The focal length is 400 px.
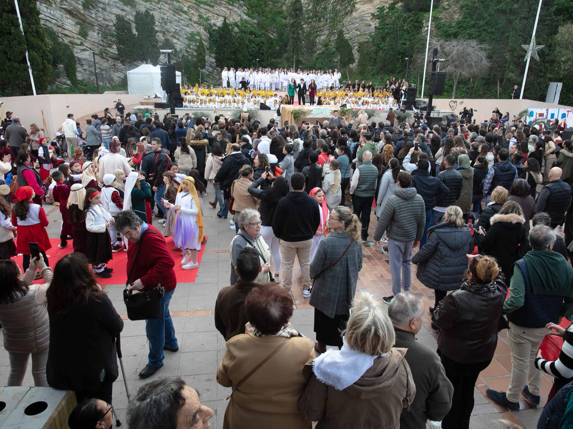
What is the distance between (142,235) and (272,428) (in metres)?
2.22

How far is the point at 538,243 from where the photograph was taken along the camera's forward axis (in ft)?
11.5

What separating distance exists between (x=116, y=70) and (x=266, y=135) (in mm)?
35045

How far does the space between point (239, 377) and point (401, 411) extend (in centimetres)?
105

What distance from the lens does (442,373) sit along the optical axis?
2364 mm

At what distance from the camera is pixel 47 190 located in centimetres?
1030

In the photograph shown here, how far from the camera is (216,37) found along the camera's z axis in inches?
1567

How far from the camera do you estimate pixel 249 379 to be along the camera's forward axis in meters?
2.21

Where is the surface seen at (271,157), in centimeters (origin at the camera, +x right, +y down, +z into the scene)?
(-29, -115, 807)

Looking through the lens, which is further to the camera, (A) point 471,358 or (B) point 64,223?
(B) point 64,223

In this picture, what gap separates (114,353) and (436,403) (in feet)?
7.75

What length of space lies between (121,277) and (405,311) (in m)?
5.24

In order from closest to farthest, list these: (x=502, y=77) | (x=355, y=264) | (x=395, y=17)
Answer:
(x=355, y=264) < (x=502, y=77) < (x=395, y=17)

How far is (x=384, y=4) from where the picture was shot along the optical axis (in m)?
42.6

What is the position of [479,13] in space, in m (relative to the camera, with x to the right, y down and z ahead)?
(16.35, -17.09, 33.66)

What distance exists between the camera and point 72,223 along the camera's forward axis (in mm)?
6034

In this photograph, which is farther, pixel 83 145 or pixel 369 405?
pixel 83 145

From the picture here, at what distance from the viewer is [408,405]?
2.23m

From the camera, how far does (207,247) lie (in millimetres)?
7649

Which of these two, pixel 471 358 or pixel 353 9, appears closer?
pixel 471 358

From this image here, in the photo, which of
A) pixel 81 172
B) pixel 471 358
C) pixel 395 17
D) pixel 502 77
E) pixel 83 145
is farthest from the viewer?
pixel 395 17

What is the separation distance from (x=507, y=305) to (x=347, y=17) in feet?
155

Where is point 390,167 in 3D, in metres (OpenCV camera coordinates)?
(1.74, -0.79, 6.65)
